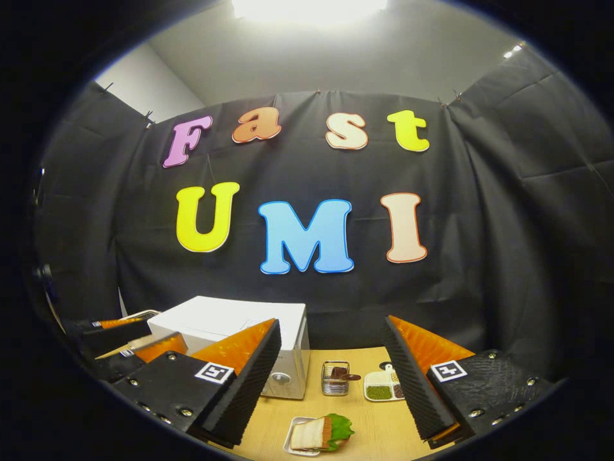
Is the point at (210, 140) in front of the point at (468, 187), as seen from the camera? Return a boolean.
False
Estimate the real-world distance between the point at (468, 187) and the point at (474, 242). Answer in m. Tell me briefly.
Approximately 0.276 meters.
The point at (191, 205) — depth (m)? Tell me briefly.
Close to 0.778 meters.
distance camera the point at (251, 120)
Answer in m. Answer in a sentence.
That's 0.816 meters.
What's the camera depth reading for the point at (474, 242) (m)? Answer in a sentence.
I'd estimate 0.625 meters.
